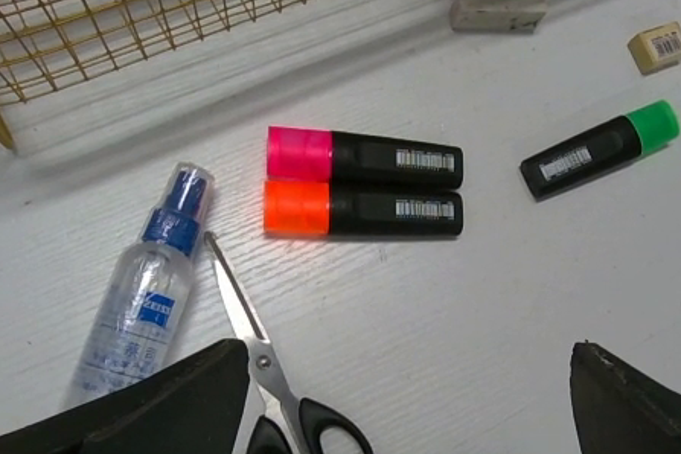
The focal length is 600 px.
the pink-ended marker at pixel column 319, row 156 distance along gripper axis (millimetres) ... 163
TCP lateral offset to the pink-ended marker at pixel column 319, row 156 (millimetres) ... 51 left
lateral move to align with the scissors at pixel column 291, row 425 (millimetres) ... 62 left
gripper approach offset of the scissors at pixel column 291, row 425 (millimetres) ... 53
